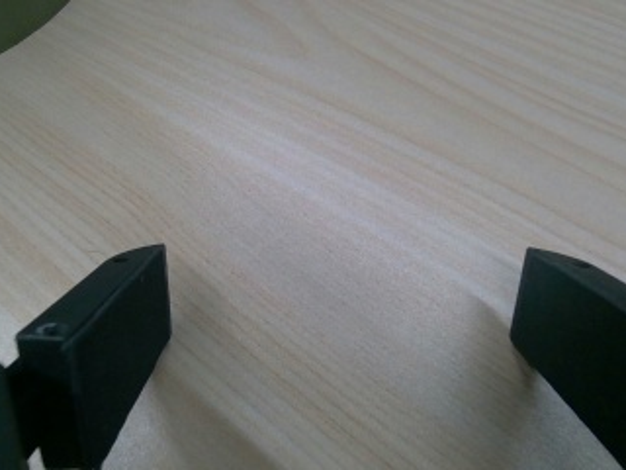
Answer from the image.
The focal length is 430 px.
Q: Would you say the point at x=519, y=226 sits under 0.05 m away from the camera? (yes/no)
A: No
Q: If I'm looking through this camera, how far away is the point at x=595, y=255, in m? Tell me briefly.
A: Estimated at 0.118 m.
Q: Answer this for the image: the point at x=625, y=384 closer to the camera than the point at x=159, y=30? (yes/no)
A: Yes
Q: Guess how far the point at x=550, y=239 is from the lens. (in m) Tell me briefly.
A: Approximately 0.120 m.
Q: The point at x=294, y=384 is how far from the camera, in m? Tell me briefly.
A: Approximately 0.100 m.
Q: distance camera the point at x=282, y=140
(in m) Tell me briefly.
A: About 0.133 m.
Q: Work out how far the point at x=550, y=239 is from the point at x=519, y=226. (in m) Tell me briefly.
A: About 0.009 m, straight-line.
